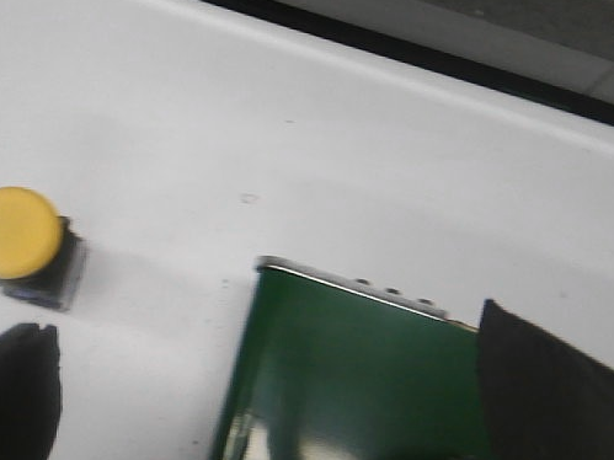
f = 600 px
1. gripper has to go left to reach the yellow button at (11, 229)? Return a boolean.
True
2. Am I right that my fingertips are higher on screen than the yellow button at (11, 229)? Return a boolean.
False.
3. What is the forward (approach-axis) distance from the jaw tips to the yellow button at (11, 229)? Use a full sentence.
For the fingertips to be even with the yellow button at (11, 229), the arm must advance 5.1 inches.
